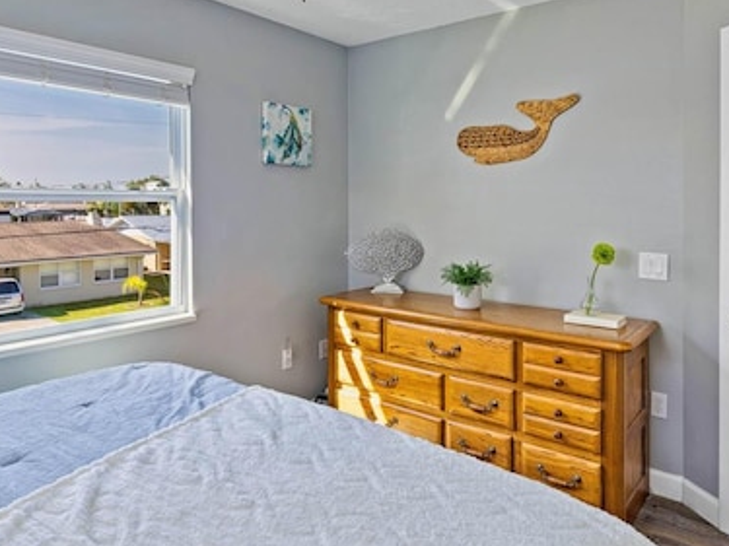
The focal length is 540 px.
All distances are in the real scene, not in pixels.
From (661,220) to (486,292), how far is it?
100 centimetres

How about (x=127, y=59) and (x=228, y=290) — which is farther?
(x=228, y=290)

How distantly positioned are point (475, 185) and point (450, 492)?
2.13 metres

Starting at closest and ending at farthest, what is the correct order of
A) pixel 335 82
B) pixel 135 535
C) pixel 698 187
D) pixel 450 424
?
pixel 135 535
pixel 698 187
pixel 450 424
pixel 335 82

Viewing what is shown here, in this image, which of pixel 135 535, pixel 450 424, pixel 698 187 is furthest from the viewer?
pixel 450 424

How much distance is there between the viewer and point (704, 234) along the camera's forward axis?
7.31 feet

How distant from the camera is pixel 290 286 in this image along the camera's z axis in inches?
130

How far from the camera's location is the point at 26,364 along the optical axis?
7.54 feet

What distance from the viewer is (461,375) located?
2.60 meters

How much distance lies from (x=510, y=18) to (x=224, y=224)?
189cm

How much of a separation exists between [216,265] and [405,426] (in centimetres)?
128

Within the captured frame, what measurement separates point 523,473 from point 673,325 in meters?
0.96

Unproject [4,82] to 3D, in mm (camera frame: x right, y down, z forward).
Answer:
(-1399, -757, 2221)

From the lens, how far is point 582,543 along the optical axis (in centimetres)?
102

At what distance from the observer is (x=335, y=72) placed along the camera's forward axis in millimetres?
3467

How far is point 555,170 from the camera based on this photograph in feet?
8.91

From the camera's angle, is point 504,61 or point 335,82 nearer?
point 504,61

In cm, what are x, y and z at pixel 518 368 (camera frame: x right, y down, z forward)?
(69, 42, 240)

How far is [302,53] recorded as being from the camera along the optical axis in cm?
324

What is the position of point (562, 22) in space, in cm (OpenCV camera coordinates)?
(101, -128, 259)

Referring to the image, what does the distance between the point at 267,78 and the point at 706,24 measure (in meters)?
2.21

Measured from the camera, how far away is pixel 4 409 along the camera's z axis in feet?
5.83
